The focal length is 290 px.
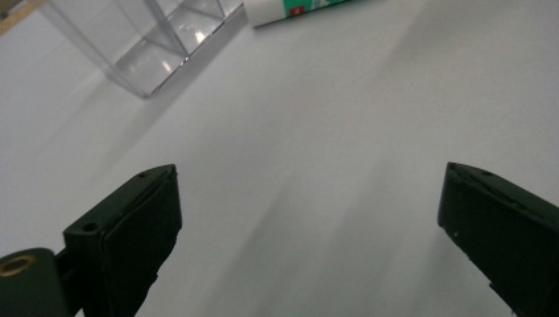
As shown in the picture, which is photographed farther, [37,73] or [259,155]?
[37,73]

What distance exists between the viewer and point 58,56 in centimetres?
24.5

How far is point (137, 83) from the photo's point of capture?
20.4cm

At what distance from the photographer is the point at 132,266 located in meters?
0.07

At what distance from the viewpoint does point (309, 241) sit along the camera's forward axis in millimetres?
130

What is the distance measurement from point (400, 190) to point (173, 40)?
17.1 centimetres

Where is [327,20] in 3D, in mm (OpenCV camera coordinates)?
(33, -95, 196)

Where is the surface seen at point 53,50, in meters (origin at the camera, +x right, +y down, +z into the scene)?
(-0.201, -0.095, 0.251)

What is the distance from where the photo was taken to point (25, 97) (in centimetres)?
22.6

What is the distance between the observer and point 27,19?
28.9 centimetres

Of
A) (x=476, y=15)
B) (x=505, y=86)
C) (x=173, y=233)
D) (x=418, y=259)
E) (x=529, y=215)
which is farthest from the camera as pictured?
(x=476, y=15)

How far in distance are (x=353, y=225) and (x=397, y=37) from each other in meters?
0.12

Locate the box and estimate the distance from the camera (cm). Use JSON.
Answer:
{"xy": [154, 45], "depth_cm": 22.3}

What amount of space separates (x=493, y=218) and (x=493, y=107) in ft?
0.32

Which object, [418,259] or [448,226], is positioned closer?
[448,226]

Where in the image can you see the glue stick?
(297, 11)

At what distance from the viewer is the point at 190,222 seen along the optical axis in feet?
0.48

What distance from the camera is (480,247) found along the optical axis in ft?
0.25

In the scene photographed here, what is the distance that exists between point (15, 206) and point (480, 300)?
24.9 centimetres
